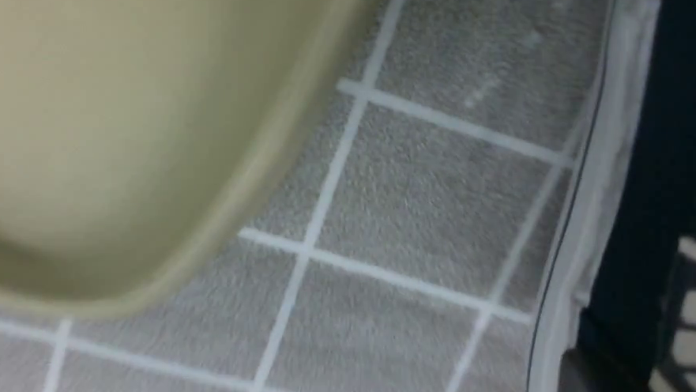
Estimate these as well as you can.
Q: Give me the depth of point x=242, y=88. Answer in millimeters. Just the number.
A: 149
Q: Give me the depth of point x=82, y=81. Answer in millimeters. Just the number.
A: 153
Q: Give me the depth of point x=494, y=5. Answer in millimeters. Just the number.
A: 170
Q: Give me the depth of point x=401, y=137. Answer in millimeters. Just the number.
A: 178
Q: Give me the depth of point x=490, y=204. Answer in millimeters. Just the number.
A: 186
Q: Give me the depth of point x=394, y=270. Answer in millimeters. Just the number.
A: 190
